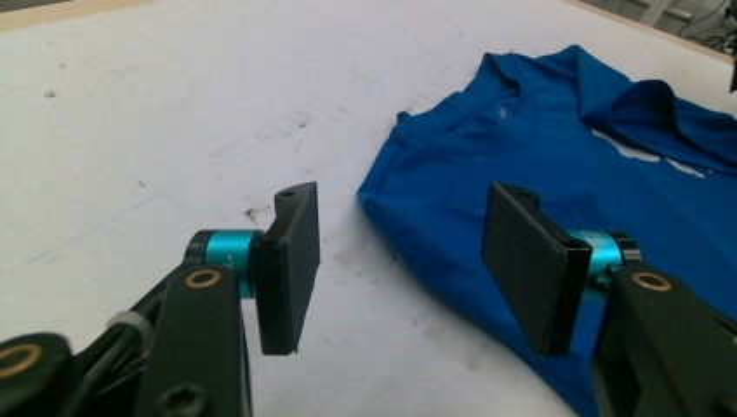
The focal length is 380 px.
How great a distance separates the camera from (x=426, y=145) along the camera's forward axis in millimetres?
226

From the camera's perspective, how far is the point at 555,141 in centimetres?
25.4

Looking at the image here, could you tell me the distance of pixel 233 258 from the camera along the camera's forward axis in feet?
0.267

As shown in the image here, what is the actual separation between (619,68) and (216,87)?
0.363 m

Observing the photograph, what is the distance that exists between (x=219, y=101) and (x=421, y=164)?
0.443 ft

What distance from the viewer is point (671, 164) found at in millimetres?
257

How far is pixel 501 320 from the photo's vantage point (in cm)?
15.3

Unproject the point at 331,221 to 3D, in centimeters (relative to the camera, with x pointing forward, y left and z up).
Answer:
(18.8, 1.9, -0.6)

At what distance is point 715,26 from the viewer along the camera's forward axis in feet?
8.072

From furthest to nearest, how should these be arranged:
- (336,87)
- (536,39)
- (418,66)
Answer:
(536,39) → (418,66) → (336,87)

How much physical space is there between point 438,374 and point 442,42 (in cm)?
29.5

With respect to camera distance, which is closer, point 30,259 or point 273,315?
point 273,315

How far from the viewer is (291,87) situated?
0.262 metres

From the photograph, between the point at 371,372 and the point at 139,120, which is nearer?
the point at 371,372

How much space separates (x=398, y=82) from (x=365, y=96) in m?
0.035

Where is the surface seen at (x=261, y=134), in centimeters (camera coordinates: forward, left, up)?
(22.4, 6.4, 4.4)

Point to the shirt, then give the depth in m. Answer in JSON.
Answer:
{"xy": [557, 174], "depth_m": 0.232}

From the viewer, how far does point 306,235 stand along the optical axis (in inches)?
3.88
